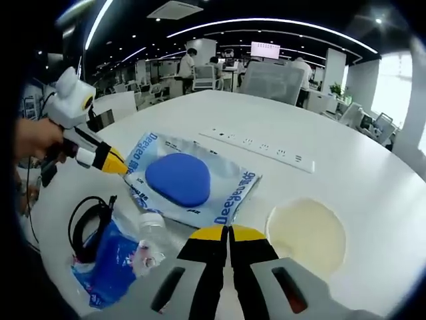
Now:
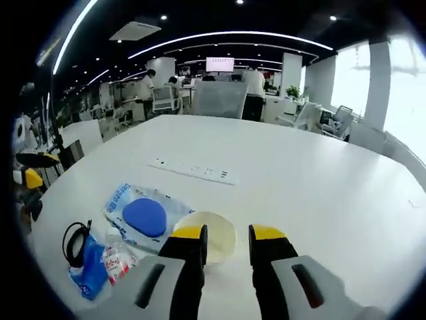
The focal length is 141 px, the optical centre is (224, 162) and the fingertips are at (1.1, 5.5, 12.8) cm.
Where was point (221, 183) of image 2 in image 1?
[296, 168]
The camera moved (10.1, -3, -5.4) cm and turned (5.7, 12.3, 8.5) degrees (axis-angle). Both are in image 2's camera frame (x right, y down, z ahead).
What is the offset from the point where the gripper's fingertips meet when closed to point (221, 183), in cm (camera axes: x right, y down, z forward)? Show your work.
Match in image 1: (296, 168)
Lens distortion: too large to triangulate
Estimated depth ≈ 35.3 cm
Right of the camera ≈ -0.8 cm
Down from the camera ≈ 5.1 cm
Offset = (right, down, depth) - fingertips = (-0.8, 5.1, 35.3) - (1.1, 5.5, 12.8) = (-1.9, -0.4, 22.5) cm
Between the fingers? no
